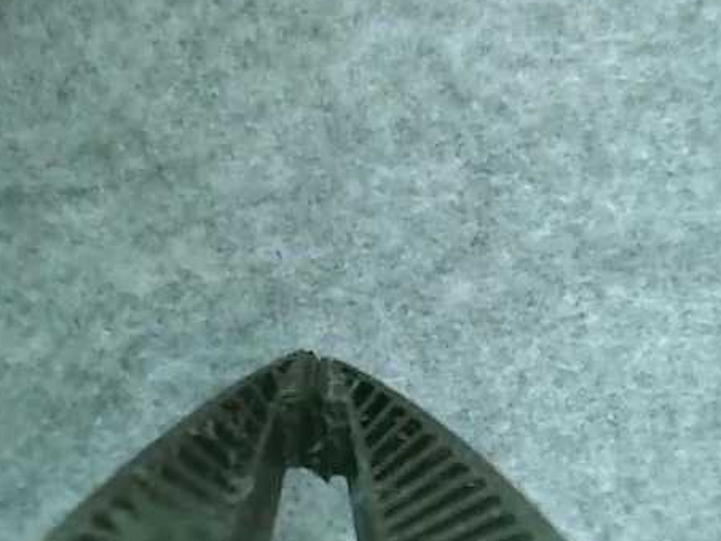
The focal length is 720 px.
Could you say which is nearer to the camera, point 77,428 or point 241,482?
point 241,482

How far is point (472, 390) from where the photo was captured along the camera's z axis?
13.8 cm

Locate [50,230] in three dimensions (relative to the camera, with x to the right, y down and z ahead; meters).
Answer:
(-0.061, -0.008, 0.143)

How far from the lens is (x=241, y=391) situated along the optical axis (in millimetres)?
106

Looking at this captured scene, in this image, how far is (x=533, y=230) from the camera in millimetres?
141

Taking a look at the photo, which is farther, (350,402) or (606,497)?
(606,497)

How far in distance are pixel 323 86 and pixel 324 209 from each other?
0.03 meters

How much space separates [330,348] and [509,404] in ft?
0.12

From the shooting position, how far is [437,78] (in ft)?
0.48

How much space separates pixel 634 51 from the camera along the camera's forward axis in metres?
0.14

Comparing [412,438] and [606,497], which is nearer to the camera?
[412,438]

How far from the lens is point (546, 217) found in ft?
0.47

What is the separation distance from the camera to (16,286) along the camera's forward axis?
0.465 ft

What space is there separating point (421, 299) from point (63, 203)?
74 mm

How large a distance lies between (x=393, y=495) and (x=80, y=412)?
76mm

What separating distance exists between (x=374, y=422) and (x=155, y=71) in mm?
88

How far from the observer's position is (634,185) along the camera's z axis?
0.14 meters

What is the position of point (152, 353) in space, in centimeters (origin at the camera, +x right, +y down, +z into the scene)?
(-4.0, 1.6, 14.0)

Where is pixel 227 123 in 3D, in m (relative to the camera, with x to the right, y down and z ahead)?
(-0.027, -0.030, 0.145)

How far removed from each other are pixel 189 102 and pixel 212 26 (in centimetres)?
1.7

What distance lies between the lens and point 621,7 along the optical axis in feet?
0.48
